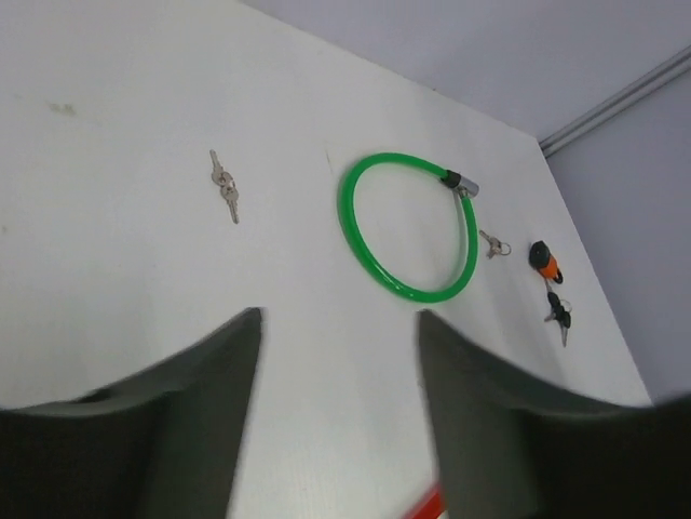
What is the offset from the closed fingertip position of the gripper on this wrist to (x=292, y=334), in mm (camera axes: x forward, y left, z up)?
(184, 41, -36)

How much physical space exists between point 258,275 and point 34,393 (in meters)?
0.161

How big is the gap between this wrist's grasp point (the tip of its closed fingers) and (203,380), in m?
0.068

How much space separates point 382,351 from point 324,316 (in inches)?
2.63

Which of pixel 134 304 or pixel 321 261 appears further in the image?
pixel 321 261

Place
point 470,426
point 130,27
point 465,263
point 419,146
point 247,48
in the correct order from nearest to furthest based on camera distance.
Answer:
point 470,426 → point 130,27 → point 247,48 → point 465,263 → point 419,146

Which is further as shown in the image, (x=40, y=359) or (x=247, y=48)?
(x=247, y=48)

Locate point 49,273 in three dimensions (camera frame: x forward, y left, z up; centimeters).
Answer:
(24.9, 18.0, -0.4)

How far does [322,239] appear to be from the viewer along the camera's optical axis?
0.393m

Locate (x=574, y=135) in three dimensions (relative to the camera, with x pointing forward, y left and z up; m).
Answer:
(0.847, -0.461, 0.264)

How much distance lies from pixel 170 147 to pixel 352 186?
0.178 m

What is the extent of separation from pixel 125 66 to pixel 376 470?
1.256 feet

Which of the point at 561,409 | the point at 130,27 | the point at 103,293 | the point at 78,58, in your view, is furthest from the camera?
the point at 130,27

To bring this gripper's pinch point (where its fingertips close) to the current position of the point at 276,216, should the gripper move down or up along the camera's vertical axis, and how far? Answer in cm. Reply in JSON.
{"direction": "up", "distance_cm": 6.2}

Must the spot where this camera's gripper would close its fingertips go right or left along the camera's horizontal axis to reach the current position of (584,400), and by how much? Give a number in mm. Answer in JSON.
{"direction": "right", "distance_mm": 46}

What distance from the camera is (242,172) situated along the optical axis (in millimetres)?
367

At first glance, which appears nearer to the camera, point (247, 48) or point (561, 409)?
point (561, 409)

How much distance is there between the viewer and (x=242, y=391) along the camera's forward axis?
11.9 cm

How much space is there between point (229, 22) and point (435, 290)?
1.178ft

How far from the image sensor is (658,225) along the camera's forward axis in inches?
29.34

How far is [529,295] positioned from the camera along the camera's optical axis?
58.9 centimetres

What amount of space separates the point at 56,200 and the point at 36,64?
0.109 metres

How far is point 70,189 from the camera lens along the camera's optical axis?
0.902 feet

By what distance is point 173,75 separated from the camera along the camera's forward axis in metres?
0.363

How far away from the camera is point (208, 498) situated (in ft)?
0.300

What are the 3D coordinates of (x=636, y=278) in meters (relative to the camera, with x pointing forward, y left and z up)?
(0.767, -0.533, -0.024)

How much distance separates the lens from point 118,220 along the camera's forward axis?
286 millimetres
